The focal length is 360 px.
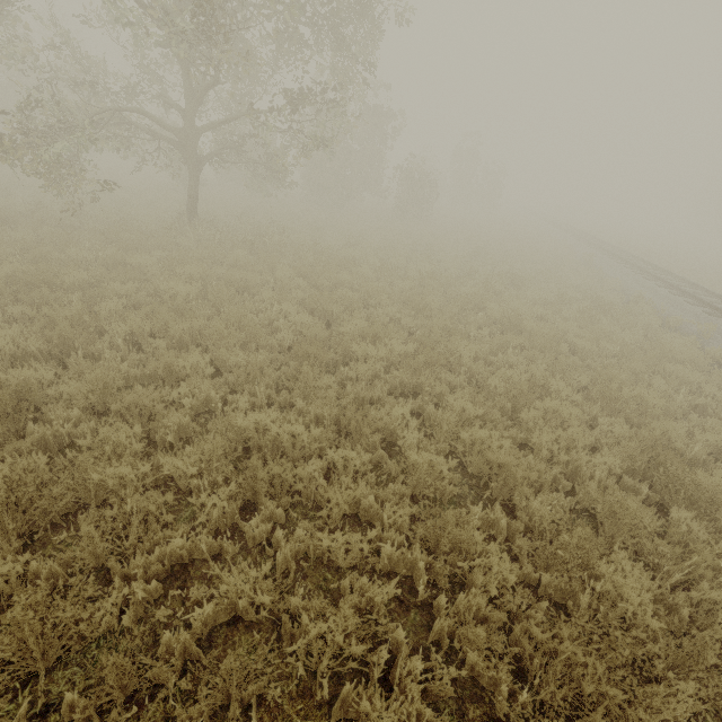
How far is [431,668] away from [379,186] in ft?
86.1

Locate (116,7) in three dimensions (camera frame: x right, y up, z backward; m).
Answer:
(-5.49, 7.94, -8.11)

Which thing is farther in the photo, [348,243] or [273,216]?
[273,216]

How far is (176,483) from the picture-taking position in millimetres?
4188

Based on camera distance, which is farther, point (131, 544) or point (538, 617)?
point (131, 544)

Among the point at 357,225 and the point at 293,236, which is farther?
the point at 357,225

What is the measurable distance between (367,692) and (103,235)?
1261cm

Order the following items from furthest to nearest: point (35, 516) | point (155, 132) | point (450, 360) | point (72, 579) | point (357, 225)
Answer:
point (357, 225) > point (155, 132) > point (450, 360) > point (35, 516) > point (72, 579)

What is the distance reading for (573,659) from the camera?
2.68 meters

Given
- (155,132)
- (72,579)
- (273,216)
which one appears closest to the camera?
(72,579)

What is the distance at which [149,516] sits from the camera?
11.3 ft

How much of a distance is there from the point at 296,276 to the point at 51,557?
8.19 metres

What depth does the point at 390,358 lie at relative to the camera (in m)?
6.90

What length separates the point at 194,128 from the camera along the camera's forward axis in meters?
12.5

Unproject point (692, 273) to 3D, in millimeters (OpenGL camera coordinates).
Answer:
(18329, 4840, -19984)

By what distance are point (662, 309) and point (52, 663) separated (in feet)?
53.2

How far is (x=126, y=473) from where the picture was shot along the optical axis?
3.62 metres

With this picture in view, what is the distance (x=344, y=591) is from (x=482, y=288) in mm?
10248

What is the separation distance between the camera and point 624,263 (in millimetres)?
19453

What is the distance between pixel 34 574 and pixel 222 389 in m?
2.83

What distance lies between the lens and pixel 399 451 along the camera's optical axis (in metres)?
5.19

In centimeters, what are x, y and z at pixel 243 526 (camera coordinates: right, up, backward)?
(-122, -171, -374)

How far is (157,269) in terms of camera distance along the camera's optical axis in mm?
9062
